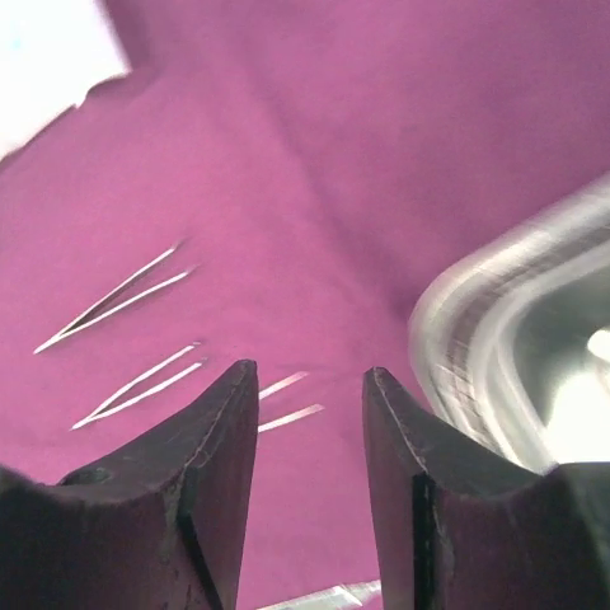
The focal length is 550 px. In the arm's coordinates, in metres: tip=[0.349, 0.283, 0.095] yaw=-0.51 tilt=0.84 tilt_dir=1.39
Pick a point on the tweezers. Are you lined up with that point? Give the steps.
Tweezers: at (88, 318)
Spot straight below the gripper: (378, 339)
Gap right in the image ≈ -0.153 m
Gap up in the image ≈ 0.003 m
Image right, in the arm's axes = (cos(yaw), sin(yaw)) = (cos(-0.51), sin(-0.51)) = (0.873, -0.488)
Image up, in the arm's axes = (-sin(yaw), cos(yaw)) = (0.488, 0.873)
Move = gap right × image right + gap up × image up = -0.153 × (0.873, -0.488) + 0.003 × (0.488, 0.873) = (-0.132, 0.077) m
Goal = tip + move = (0.349, 0.283) + (-0.132, 0.077) = (0.217, 0.360) m
Distance to move = √((-0.132)² + 0.077²) = 0.153 m
Lined up (within 0.02 m)? 0.153 ≥ 0.02, so no
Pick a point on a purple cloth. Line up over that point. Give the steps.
Purple cloth: at (331, 136)
Spot straight below the gripper: (378, 339)
Gap right in the image ≈ -0.019 m
Gap up in the image ≈ 0.082 m
Image right, in the arm's axes = (cos(yaw), sin(yaw)) = (cos(-0.51), sin(-0.51)) = (0.873, -0.488)
Image up, in the arm's axes = (-sin(yaw), cos(yaw)) = (0.488, 0.873)
Move = gap right × image right + gap up × image up = -0.019 × (0.873, -0.488) + 0.082 × (0.488, 0.873) = (0.023, 0.081) m
Goal = tip + move = (0.349, 0.283) + (0.023, 0.081) = (0.372, 0.364) m
Distance to move = √(0.023² + 0.081²) = 0.084 m
Lined up before the move (within 0.02 m)? 0.084 ≥ 0.02, so no
